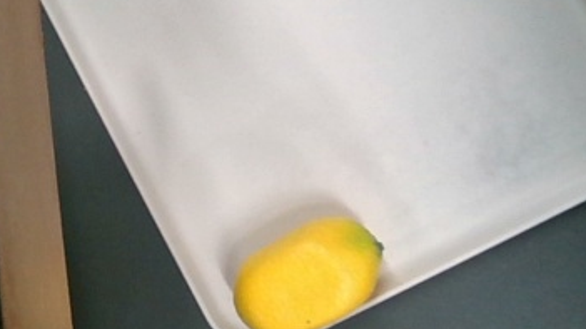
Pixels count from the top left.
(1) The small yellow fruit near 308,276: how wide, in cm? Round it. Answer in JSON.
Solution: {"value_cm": 5}
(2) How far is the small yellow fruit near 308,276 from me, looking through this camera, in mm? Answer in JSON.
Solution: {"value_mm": 322}
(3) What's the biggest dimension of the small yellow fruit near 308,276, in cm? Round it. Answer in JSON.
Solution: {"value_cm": 8}
